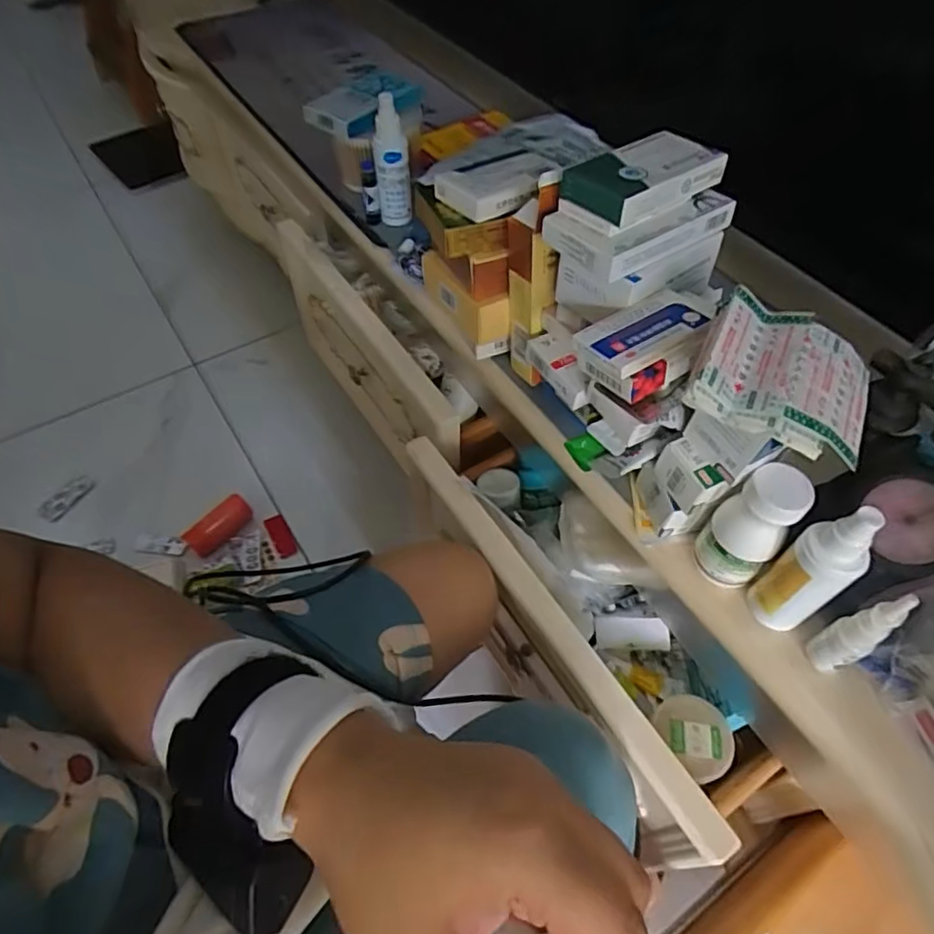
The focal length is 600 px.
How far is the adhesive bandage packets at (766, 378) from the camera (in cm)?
34.5
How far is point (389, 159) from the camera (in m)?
0.669
